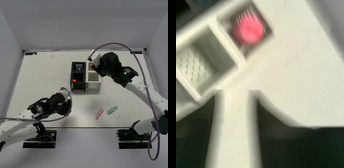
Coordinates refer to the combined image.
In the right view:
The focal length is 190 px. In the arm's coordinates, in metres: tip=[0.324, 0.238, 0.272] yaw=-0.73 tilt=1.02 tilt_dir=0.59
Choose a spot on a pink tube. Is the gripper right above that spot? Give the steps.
Pink tube: pixel (248, 29)
Going straight down, the gripper lands at: (194, 90)
Offset right in the image: about 0.060 m
Offset up in the image: about 0.092 m
Image right, in the arm's axes = (cos(yaw), sin(yaw)) = (cos(-0.73), sin(-0.73)) = (0.745, -0.667)
Image up, in the arm's axes = (-sin(yaw), cos(yaw)) = (0.667, 0.745)
Move = offset right * image right + offset up * image up = 0.060 * (0.745, -0.667) + 0.092 * (0.667, 0.745) = (0.106, 0.029) m
Goal = tip + move = (0.324, 0.238) + (0.106, 0.029) = (0.430, 0.267) m
Length of the move = sqrt(0.106^2 + 0.029^2) = 0.110 m
Lined up (within 0.02 m)? 0.110 >= 0.02, so no
